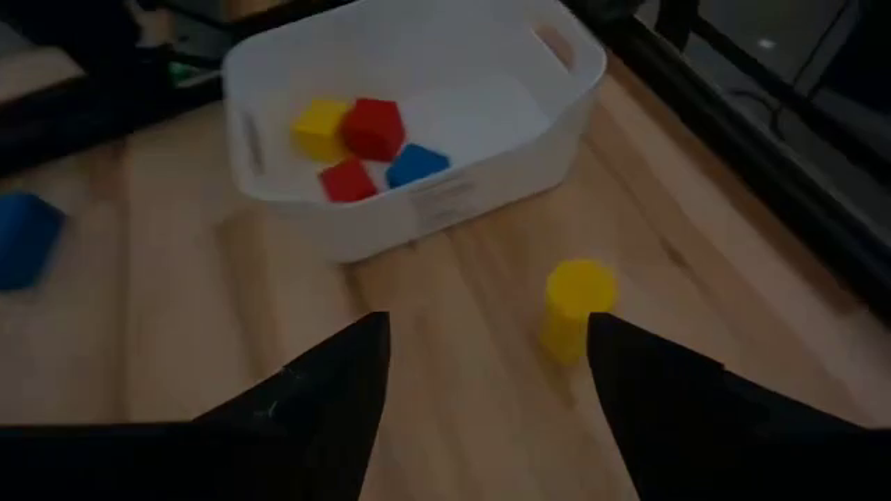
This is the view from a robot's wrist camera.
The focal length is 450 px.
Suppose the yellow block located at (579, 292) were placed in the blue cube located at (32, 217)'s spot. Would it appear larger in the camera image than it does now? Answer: no
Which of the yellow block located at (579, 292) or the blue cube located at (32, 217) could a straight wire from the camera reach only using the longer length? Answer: the blue cube
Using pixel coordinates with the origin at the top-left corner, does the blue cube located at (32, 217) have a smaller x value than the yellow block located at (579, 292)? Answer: yes
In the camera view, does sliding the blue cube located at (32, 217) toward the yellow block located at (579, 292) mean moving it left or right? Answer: right
